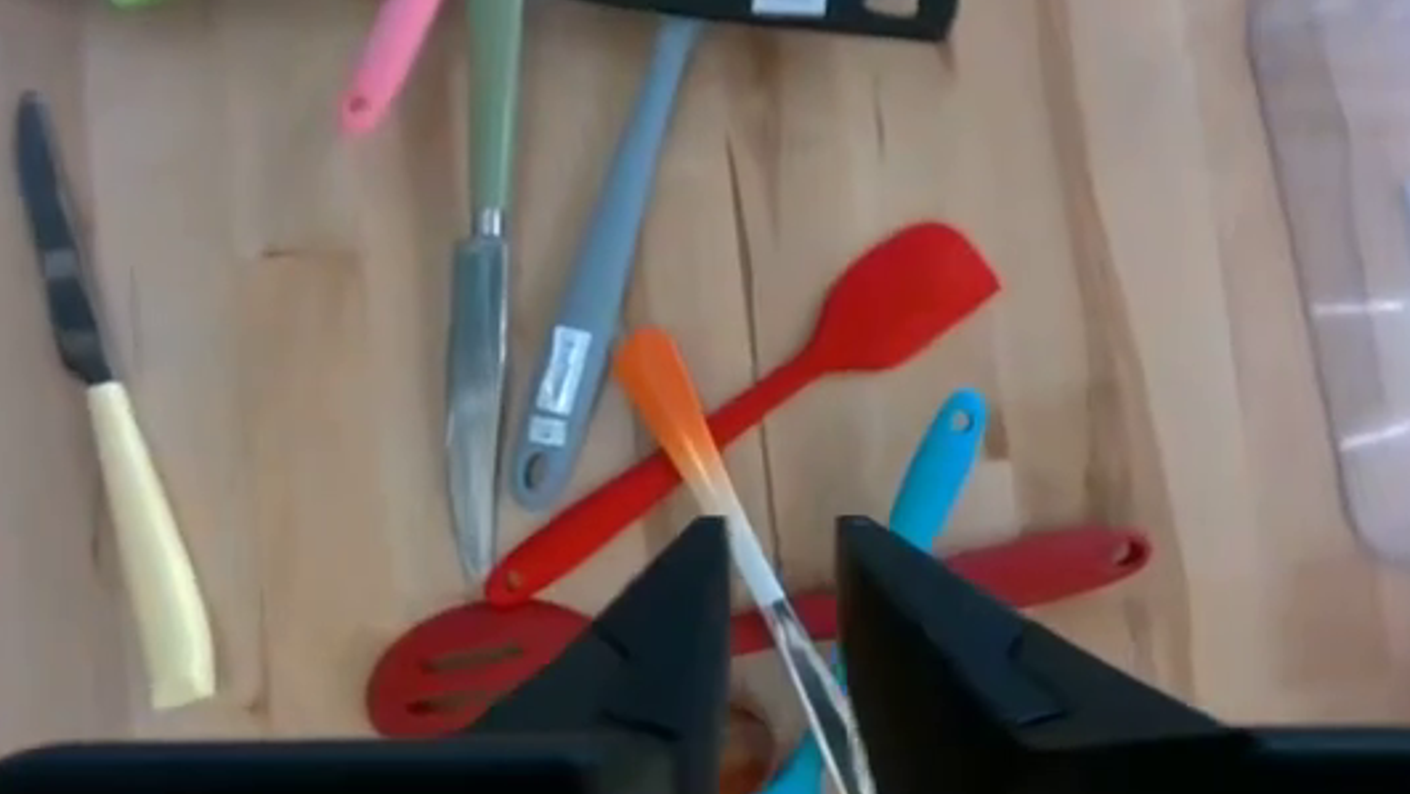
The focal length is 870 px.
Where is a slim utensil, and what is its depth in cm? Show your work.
Pixel: (168, 606)
Edge pixels: (28, 93), (190, 701)
Apparent size = sqrt((190 - 28)**2 + (701 - 93)**2) = 629 px
True size ~ 21.6 cm
Distance from the camera = focal length * true size / apparent size = 870 * 21.6 / 629 = 29.9 cm
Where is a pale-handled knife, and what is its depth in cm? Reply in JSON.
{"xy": [468, 489], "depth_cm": 29.6}
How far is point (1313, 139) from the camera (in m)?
0.32
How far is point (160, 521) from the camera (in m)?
0.29
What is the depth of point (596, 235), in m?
0.29
